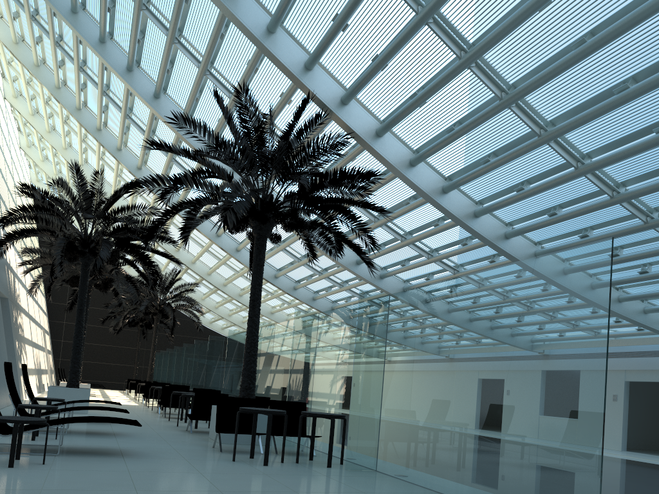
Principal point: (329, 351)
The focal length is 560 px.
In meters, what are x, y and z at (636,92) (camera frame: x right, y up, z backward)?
(4.37, 3.67, -7.97)

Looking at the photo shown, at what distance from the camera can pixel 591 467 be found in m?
4.80

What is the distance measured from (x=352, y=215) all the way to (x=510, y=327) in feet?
21.2

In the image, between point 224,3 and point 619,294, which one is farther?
point 619,294

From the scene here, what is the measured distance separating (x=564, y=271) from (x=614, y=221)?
7.42 m

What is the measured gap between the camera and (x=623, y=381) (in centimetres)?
1822

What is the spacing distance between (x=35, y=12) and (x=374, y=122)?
516 inches

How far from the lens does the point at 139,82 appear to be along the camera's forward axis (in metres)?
15.7

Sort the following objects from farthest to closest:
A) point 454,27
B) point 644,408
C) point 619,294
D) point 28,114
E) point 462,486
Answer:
1. point 28,114
2. point 644,408
3. point 619,294
4. point 454,27
5. point 462,486

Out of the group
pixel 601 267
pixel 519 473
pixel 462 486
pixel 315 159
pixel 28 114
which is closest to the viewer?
pixel 601 267

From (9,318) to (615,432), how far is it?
65.1 feet

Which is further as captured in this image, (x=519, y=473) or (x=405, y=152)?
(x=405, y=152)

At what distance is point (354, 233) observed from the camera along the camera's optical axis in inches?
648

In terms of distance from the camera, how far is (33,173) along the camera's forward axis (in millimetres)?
36404

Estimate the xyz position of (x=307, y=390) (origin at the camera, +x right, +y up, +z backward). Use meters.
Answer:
(-0.42, -0.76, -10.93)

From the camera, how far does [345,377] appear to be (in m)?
9.60

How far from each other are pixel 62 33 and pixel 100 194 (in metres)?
6.92

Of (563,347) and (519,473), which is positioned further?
(519,473)

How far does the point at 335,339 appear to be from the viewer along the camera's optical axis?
33.4 ft

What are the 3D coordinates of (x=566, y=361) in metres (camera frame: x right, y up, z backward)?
(2.19, -0.10, -5.19)

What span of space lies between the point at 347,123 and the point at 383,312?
16.7 feet

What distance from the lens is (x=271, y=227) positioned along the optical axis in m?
11.2

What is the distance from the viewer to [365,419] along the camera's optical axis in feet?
27.0
